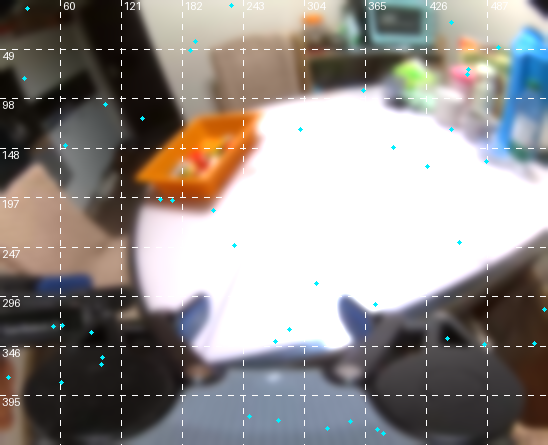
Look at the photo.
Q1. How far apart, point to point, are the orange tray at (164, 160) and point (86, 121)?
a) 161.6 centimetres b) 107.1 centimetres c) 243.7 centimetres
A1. c)

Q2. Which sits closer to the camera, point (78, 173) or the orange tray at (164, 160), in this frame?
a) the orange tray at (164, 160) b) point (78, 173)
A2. a)

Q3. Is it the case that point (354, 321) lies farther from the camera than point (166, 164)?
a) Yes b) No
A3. b)

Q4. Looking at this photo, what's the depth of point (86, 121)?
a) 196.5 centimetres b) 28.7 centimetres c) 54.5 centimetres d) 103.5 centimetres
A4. a)

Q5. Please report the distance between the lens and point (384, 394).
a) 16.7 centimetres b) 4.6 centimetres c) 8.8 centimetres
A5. b)

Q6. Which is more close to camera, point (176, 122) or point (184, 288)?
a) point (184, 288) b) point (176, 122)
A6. a)

